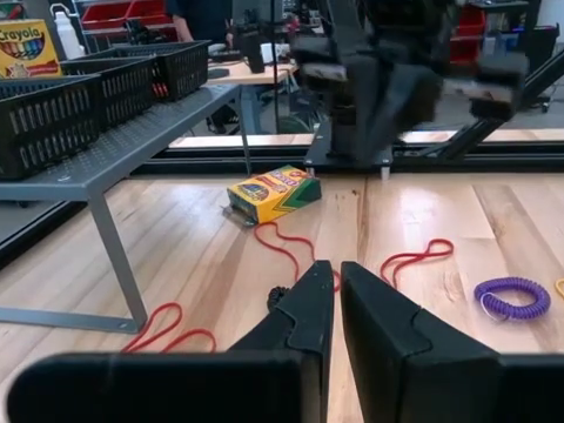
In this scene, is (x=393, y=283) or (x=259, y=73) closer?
(x=393, y=283)

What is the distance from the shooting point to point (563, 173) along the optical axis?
1.586ft

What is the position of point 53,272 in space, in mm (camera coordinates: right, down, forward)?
(-244, 65, 417)

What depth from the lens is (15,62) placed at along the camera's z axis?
0.387m

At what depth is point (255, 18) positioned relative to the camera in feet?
7.164

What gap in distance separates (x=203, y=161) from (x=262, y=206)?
0.656 ft

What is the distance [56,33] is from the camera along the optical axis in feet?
7.401

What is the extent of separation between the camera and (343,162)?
54.0 cm

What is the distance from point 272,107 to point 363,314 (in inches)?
100.63

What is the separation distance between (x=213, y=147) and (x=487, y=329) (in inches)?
20.21

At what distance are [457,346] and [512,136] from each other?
0.640m

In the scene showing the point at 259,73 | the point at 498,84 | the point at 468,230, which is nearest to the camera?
the point at 498,84

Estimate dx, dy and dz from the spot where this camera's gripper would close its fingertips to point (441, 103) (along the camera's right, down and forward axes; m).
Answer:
(0.105, -0.102, 0.175)

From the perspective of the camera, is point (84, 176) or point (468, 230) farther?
point (468, 230)

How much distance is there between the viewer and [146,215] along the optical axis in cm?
51.0

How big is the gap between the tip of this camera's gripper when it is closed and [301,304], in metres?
0.034

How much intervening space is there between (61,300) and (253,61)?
168.6 centimetres

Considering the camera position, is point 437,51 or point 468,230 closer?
point 437,51

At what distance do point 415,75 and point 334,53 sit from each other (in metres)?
0.072

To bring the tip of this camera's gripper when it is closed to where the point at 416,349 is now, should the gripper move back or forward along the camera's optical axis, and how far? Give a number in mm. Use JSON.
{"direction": "back", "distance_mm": 51}

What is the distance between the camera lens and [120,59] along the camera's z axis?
441 mm

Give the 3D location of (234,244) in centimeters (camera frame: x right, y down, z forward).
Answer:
(-5.2, 3.7, 42.2)

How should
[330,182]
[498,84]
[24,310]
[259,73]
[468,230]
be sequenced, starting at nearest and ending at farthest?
1. [498,84]
2. [24,310]
3. [468,230]
4. [330,182]
5. [259,73]

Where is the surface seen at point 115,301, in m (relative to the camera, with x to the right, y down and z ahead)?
(-0.155, 0.084, 0.362)

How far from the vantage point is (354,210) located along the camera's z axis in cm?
45.8

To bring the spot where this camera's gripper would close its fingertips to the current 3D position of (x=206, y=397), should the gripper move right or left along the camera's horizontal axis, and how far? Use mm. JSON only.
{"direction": "left", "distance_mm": 23}

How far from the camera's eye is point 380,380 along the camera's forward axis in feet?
0.229
